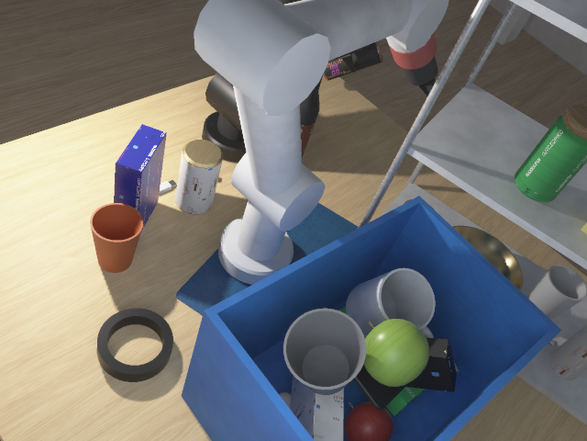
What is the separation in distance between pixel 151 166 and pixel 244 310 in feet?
1.00

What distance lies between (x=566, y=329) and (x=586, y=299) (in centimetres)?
10.3

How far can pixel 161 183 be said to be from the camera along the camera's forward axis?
39.65 inches

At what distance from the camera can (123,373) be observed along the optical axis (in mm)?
755

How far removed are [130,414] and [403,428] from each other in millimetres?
384

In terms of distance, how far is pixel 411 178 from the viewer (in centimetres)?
117.1

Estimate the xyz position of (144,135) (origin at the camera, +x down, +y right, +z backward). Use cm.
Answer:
(-12.7, -22.3, -85.5)

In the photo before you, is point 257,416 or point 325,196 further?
point 325,196

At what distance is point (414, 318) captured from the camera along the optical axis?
30.55 inches

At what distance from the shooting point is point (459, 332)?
859 millimetres

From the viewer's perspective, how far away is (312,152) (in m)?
1.18

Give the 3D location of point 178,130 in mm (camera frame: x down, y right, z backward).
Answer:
(-176, -226, -1120)

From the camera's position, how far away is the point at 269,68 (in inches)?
20.51

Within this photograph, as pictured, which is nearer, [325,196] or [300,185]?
[300,185]

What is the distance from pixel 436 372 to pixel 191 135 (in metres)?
0.65

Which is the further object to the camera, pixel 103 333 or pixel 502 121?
pixel 502 121

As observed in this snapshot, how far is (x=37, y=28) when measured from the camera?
2.57 m
